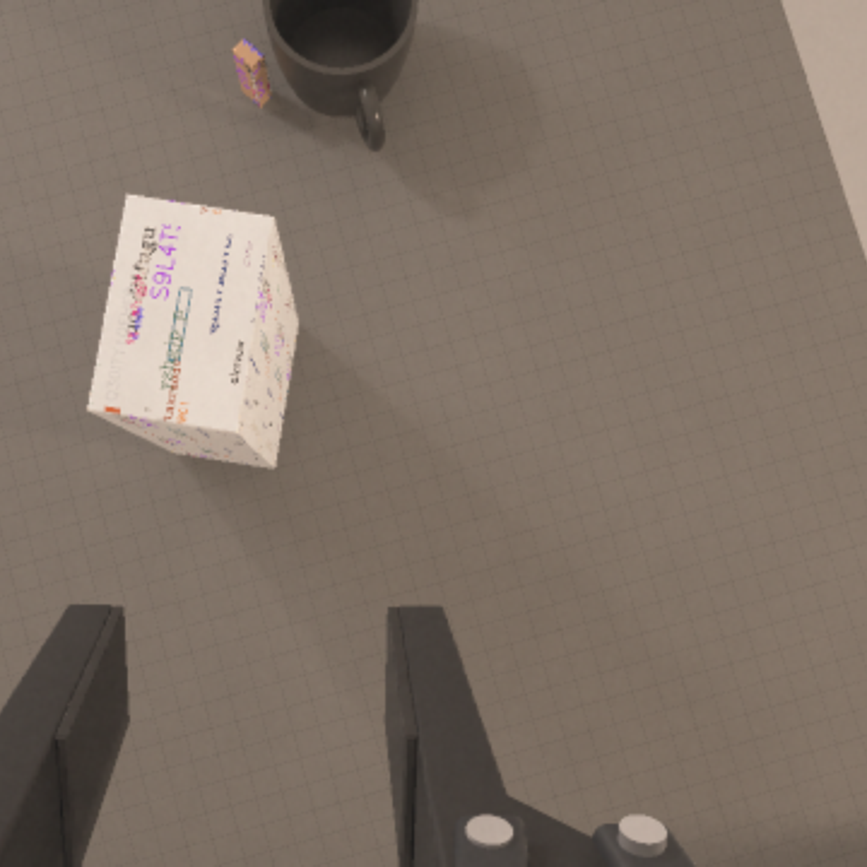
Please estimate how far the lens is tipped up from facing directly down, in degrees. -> 7
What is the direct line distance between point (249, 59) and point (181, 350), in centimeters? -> 26
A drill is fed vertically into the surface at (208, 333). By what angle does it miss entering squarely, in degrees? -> 0
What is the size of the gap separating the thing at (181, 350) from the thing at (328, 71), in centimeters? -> 11
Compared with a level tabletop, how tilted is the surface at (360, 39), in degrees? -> 0
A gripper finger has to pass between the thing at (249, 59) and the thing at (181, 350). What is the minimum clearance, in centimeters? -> 14
